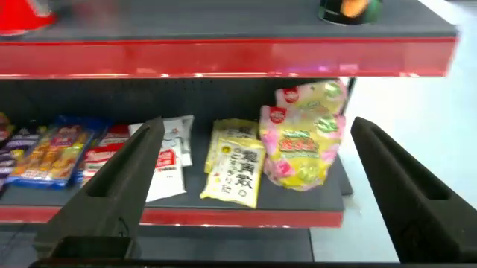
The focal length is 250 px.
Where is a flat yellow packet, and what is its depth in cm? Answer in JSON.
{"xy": [235, 164], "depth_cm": 62.7}
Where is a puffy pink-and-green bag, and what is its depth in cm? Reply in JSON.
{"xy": [302, 141], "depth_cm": 51.8}
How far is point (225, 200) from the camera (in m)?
0.57
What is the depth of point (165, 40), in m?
0.26
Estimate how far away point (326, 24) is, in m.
0.27
